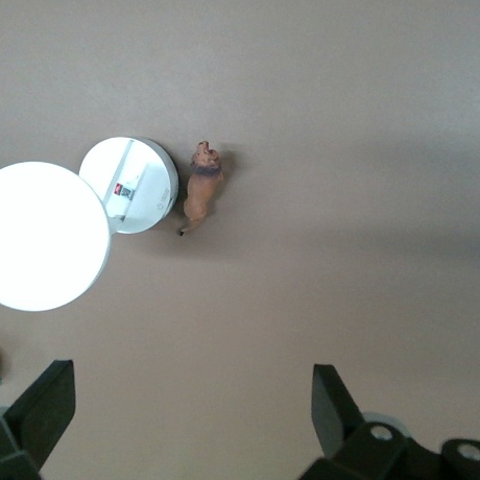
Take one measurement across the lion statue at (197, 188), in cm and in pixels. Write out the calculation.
True size: about 3.0 cm
Opposite edges: (187, 187), (214, 192)
Apparent size = sqrt((214 - 187)^2 + (192 - 187)^2) = 27 px
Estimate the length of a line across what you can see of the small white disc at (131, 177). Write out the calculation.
True size: about 11.3 cm
Opposite edges: (108, 138), (157, 221)
Apparent size = sqrt((157 - 108)^2 + (221 - 138)^2) = 96 px
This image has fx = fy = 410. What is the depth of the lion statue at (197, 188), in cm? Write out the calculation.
Depth = focal length * true size / apparent size = 410 * 3.0 / 27 = 45.6 cm
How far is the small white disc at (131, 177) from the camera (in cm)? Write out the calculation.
Depth = focal length * true size / apparent size = 410 * 11.3 / 96 = 48.3 cm
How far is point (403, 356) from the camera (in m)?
0.523
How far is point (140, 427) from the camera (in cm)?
62.0
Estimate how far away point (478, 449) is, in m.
0.094
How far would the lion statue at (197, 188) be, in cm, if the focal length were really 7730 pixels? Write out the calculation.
Depth = focal length * true size / apparent size = 7730 * 3.0 / 27 = 858.9 cm
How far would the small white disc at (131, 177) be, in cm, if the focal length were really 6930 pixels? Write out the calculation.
Depth = focal length * true size / apparent size = 6930 * 11.3 / 96 = 815.7 cm
